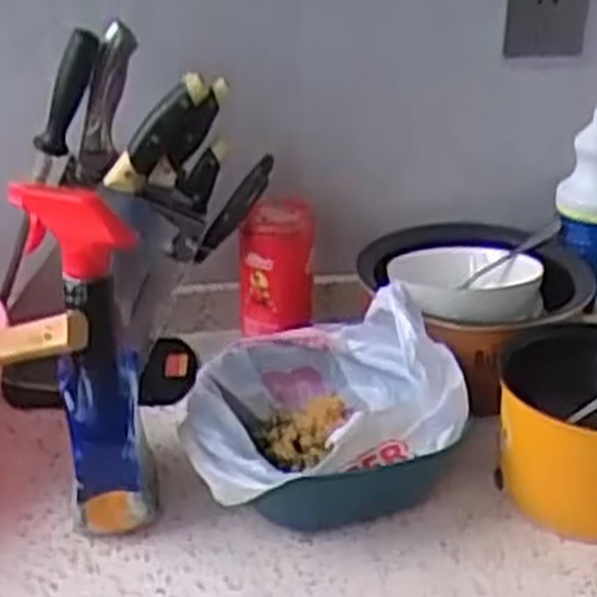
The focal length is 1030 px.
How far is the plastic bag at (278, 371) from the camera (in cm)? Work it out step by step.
Edge pixels: (185, 453), (452, 353)
True span: about 23.6 cm
Span in pixels = sqrt((452 - 185)^2 + (453 - 353)^2) = 285 px
Depth = focal length * true span / span in pixels = 1030 * 23.6 / 285 = 85.3 cm
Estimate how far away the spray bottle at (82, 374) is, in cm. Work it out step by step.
Edge pixels: (66, 186), (140, 528)
True span: about 26.0 cm
Span in pixels = sqrt((140 - 66)^2 + (528 - 186)^2) = 350 px
Depth = focal length * true span / span in pixels = 1030 * 26.0 / 350 = 76.5 cm
